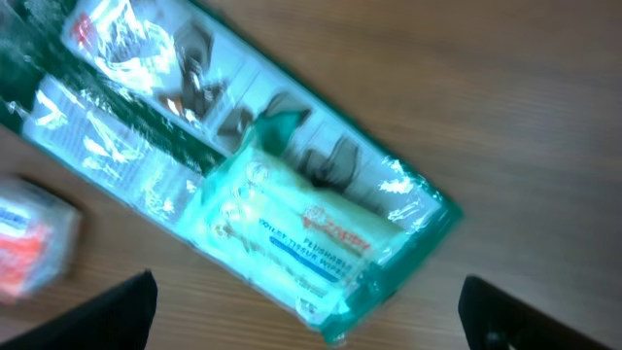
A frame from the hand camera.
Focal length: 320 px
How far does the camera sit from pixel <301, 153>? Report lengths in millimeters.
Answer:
196 millimeters.
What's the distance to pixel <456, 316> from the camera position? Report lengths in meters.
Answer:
0.250 meters.
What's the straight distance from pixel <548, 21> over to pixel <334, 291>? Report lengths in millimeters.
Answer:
199 millimeters.
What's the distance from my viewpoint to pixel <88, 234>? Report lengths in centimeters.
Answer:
23.0 centimeters.
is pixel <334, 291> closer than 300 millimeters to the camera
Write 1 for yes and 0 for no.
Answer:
1
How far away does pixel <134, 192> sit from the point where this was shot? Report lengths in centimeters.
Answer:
20.6 centimeters.
